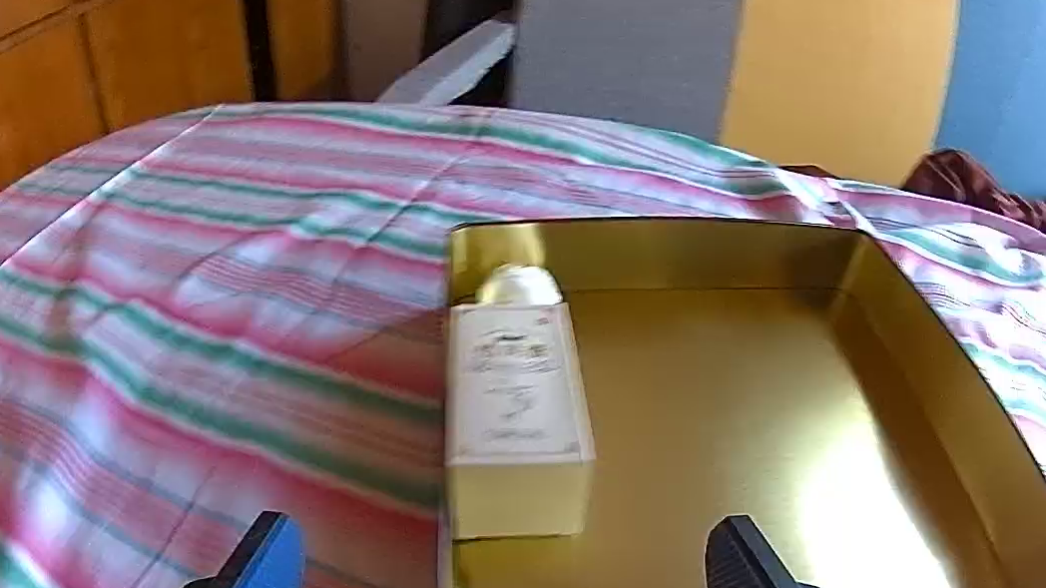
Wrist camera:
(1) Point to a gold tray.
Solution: (947, 372)
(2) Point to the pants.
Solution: not in frame
